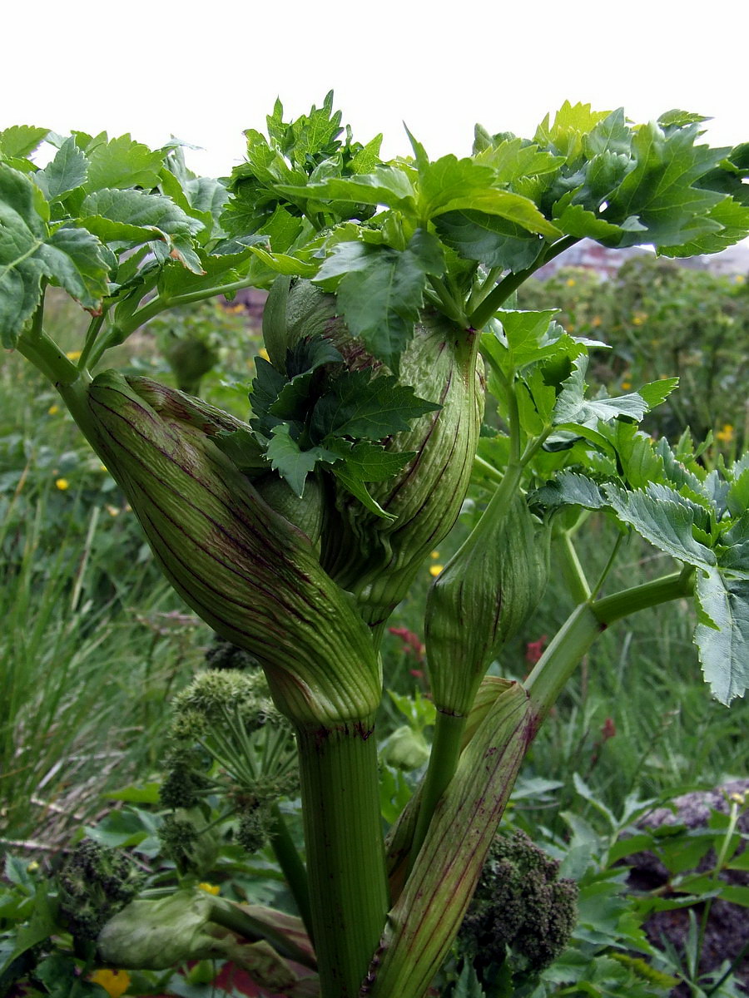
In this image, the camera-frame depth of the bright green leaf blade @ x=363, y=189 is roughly 505 millimeters.
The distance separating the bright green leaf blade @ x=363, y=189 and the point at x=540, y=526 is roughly 197 millimeters.
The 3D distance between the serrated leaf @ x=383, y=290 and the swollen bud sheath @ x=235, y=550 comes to 125 millimeters.
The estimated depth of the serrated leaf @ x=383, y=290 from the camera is 501 millimeters.
